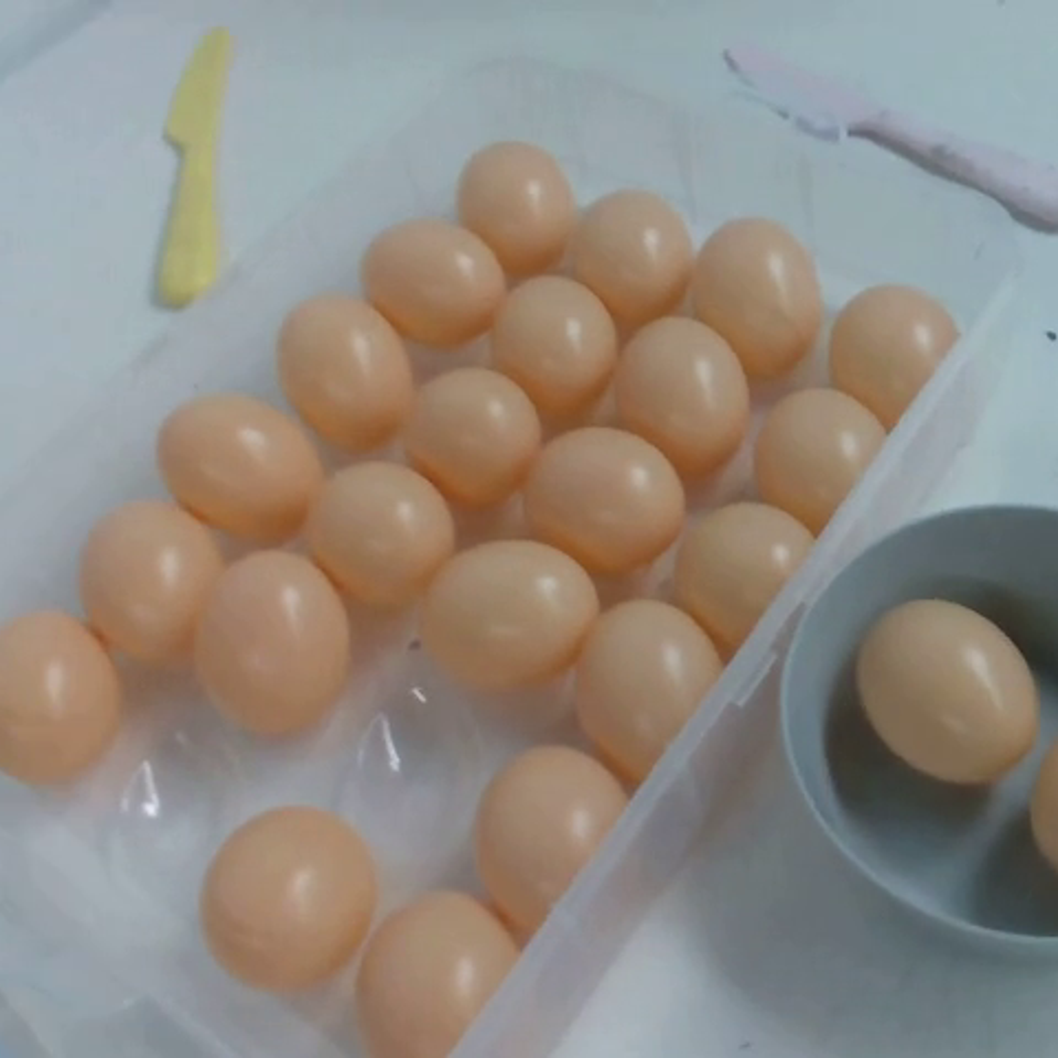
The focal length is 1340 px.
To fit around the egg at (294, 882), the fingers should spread 43 mm.
